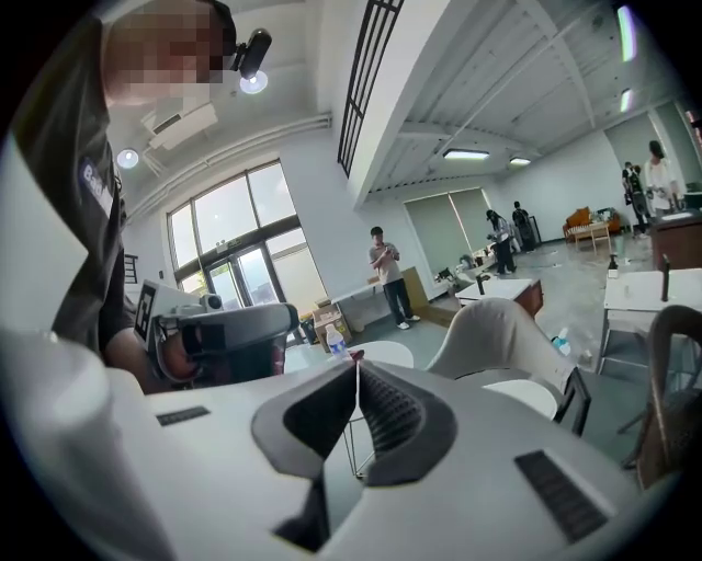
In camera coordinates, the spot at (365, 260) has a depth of 341.1 cm.
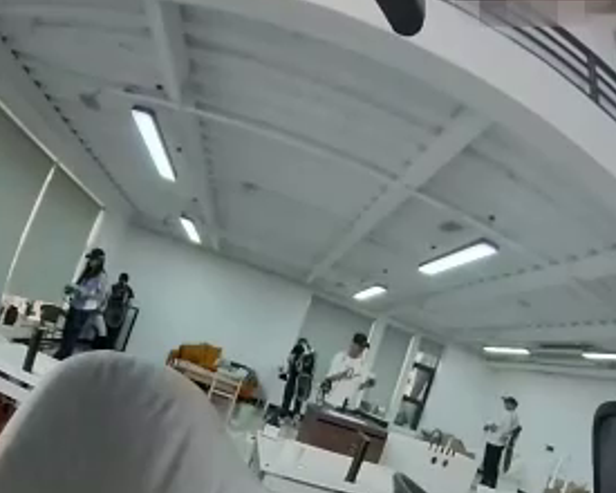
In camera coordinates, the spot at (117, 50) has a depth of 236.5 cm.
